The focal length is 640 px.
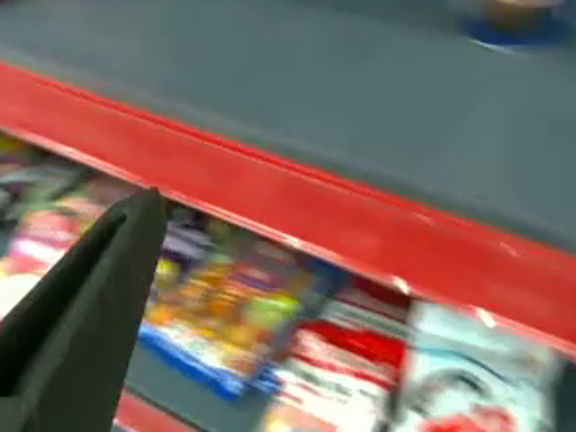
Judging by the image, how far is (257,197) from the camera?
324mm

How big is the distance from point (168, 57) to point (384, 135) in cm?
15.6

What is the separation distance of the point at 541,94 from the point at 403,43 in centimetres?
9.7

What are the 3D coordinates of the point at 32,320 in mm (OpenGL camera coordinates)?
(-35, -15, -94)

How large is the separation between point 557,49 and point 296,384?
424 millimetres

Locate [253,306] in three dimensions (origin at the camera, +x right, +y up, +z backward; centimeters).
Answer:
(-3.5, -10.4, -73.6)

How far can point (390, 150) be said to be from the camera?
0.994 feet

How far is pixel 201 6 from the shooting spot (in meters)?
0.457

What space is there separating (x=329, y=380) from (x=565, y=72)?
1.325ft

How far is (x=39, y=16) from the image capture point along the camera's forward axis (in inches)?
17.84

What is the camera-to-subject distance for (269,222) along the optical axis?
0.323 m

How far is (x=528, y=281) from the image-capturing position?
0.250 meters

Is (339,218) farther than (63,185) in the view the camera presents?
No

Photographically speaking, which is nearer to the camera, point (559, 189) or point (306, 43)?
point (559, 189)

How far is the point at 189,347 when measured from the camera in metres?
0.707

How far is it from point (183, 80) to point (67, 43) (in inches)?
3.74

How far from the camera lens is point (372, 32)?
0.412 meters

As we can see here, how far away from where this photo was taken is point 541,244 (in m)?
0.245

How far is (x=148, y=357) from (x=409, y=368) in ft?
0.958

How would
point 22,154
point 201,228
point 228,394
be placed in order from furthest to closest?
point 22,154, point 201,228, point 228,394

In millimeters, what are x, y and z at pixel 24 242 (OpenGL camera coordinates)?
(-334, -35, -872)

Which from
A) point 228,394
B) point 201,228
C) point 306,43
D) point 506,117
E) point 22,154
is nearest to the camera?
point 506,117

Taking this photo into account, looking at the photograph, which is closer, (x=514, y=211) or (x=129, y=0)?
(x=514, y=211)
